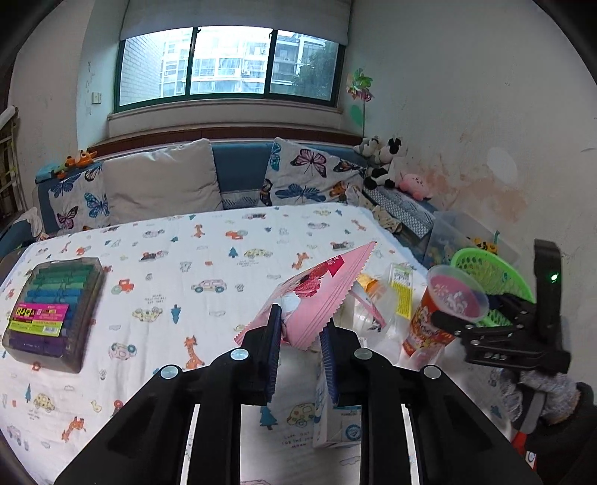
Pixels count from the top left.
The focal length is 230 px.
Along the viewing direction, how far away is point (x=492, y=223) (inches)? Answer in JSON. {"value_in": 32.2}
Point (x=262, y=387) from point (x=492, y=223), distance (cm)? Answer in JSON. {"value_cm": 123.8}
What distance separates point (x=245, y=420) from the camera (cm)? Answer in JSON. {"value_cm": 18.3}
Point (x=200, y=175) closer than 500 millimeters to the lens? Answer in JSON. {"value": false}
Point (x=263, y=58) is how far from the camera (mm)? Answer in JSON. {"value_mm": 1417}
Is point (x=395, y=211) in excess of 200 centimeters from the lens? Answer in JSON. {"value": false}
